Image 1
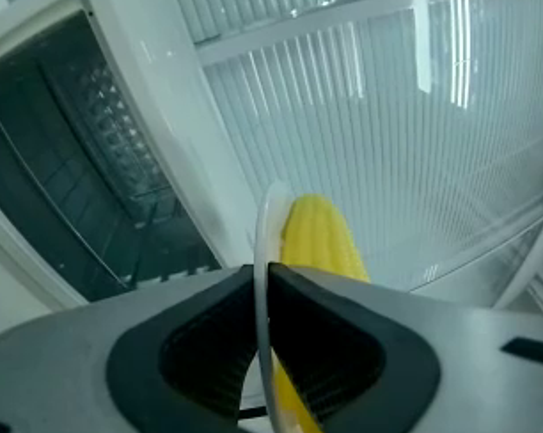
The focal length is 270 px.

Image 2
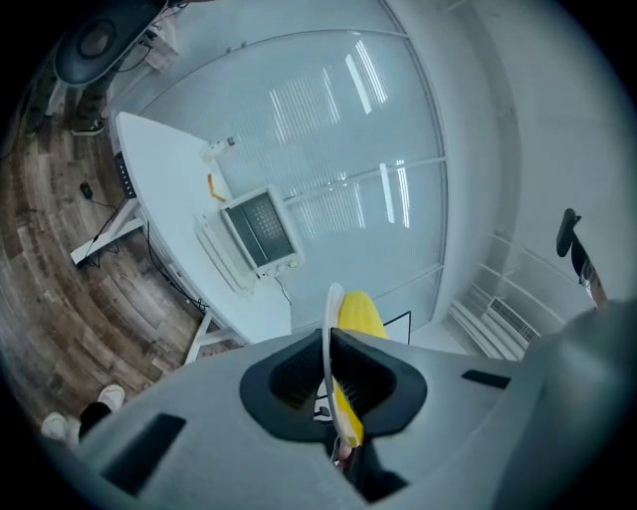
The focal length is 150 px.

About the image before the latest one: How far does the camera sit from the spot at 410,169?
63.1 cm
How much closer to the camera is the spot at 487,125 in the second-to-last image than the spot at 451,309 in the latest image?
112.2 cm
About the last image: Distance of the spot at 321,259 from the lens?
109.1 cm
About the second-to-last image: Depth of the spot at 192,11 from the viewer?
31.2 cm
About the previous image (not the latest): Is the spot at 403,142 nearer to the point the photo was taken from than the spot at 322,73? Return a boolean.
false
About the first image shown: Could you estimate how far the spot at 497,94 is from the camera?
53.1 cm
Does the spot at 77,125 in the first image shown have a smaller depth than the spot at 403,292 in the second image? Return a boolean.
true
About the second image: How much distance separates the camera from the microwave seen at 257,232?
69.9 cm
